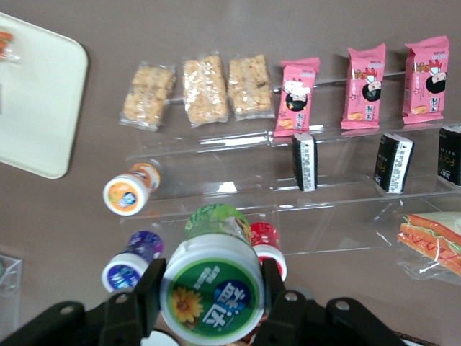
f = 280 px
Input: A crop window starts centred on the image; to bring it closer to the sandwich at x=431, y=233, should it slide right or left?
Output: right
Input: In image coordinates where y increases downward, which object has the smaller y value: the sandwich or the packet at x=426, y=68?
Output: the packet
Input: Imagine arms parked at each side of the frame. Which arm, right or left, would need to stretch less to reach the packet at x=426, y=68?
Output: right
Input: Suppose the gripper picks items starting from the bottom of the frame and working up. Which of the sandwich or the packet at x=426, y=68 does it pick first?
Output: the sandwich
